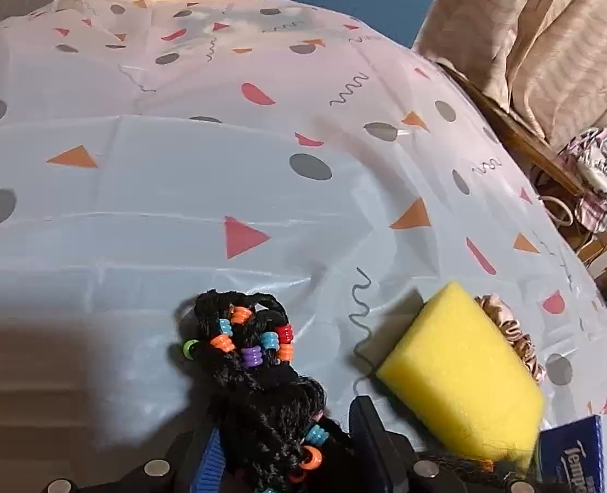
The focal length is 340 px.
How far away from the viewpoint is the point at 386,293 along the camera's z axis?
0.601 ft

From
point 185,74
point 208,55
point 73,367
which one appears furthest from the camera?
point 208,55

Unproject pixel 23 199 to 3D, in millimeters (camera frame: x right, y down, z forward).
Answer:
(-145, -34, 132)

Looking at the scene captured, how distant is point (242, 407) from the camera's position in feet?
0.293

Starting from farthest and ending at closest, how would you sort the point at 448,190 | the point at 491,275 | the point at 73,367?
1. the point at 448,190
2. the point at 491,275
3. the point at 73,367

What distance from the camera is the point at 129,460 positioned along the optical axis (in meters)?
0.086

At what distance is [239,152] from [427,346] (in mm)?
163

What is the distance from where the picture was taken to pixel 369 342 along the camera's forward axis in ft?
0.523

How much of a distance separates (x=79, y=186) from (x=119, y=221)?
0.037 m

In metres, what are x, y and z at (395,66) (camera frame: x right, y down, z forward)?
(0.110, -0.224, 0.358)

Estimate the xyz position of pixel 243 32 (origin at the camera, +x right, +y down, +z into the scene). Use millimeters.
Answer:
(-78, -305, 399)

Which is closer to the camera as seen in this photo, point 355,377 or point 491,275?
point 355,377

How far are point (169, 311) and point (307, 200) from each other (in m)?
0.110

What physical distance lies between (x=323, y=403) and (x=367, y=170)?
0.195 m

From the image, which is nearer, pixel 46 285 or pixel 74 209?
pixel 46 285

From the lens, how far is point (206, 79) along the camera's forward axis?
0.307 metres

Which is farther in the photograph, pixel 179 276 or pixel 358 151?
pixel 358 151

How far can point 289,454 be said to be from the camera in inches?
3.24

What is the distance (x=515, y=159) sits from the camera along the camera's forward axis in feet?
2.705

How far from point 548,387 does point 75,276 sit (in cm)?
32.1

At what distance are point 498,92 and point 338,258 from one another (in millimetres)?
876

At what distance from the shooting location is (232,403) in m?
0.092

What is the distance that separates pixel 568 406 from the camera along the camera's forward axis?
0.190 metres
